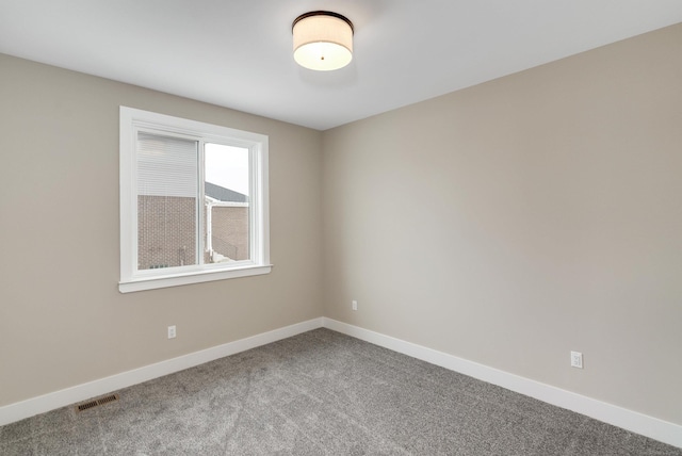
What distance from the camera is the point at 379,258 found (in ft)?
12.2

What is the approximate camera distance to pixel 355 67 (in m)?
2.57

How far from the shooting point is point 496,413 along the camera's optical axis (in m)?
2.38

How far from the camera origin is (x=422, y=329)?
132 inches

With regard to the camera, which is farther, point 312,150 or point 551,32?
point 312,150

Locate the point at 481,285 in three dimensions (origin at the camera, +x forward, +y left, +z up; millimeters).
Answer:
(2920, -1204, -490)

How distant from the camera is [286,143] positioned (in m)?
4.01

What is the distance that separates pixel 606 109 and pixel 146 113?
352cm

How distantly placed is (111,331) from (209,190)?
1.52 metres

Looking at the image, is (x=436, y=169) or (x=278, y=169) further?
(x=278, y=169)

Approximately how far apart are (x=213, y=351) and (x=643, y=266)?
11.6 ft

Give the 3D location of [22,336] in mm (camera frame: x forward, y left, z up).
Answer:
(2377, 2225, -756)

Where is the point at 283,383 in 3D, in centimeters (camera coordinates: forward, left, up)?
(285, 48, -130)

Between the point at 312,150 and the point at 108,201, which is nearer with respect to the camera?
the point at 108,201

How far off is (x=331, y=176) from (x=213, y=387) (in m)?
2.61

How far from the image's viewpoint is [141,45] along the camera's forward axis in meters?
2.22

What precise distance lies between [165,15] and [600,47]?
2765mm

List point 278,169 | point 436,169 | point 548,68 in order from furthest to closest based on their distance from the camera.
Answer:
point 278,169
point 436,169
point 548,68

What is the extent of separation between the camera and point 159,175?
3.12m

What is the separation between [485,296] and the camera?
9.52ft

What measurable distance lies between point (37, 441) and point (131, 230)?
1500mm

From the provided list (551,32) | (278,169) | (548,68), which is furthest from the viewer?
(278,169)

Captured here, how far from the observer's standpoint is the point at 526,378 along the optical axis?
2.65 metres
